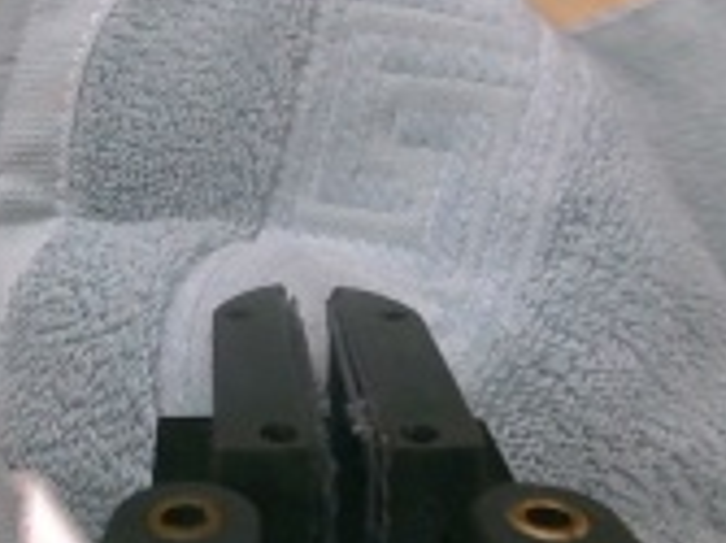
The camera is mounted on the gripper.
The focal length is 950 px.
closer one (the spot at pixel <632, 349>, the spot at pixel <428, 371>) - the spot at pixel <428, 371>
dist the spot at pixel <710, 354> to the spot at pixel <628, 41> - 12.8 centimetres
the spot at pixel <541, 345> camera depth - 15.5 centimetres
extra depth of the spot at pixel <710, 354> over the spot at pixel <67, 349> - 3.4 centimetres
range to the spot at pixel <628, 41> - 26.7 centimetres
